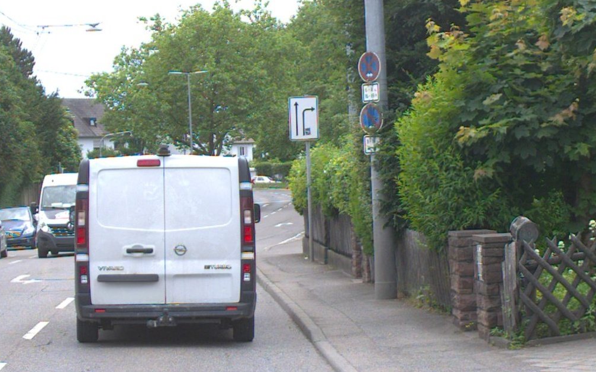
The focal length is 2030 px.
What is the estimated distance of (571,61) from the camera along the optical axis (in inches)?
858

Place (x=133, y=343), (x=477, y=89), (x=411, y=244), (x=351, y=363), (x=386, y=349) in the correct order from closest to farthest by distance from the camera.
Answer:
(x=351, y=363)
(x=386, y=349)
(x=133, y=343)
(x=477, y=89)
(x=411, y=244)

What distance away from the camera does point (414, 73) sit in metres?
27.0

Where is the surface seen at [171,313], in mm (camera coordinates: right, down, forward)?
(-1223, 1225, 19625)

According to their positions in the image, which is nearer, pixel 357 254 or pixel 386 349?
pixel 386 349

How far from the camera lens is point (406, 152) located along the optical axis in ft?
84.4

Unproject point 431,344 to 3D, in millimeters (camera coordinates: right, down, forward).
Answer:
(1276, 1510, 19534)

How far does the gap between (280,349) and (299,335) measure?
199cm

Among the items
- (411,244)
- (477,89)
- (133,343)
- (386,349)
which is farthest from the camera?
(411,244)

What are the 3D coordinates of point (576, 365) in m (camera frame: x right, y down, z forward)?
(2.23, 1.42, 16.33)

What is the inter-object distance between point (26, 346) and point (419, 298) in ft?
23.2

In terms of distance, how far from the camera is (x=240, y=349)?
2014 cm

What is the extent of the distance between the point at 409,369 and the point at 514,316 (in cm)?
184

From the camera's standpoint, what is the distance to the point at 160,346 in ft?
67.3

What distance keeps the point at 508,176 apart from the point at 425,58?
5.75 meters

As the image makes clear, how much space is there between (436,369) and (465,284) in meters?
5.12

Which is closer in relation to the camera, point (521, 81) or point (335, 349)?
point (335, 349)

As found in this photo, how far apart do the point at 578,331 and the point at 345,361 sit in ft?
7.30

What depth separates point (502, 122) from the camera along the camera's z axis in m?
21.3

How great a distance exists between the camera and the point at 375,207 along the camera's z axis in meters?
30.2

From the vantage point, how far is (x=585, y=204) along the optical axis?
22157 mm

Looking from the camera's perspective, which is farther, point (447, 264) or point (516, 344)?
point (447, 264)

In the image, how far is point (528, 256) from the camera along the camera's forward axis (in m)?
18.3
